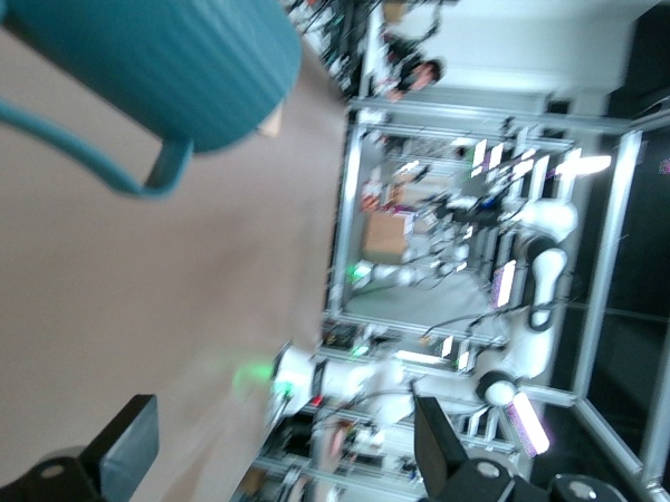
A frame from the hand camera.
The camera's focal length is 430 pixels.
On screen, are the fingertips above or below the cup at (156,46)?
Below.
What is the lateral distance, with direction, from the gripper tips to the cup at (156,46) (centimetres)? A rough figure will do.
Left by 4 cm.
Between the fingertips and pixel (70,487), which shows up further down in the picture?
Pixel (70,487).
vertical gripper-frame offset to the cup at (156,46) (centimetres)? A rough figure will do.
Up by 12 cm.
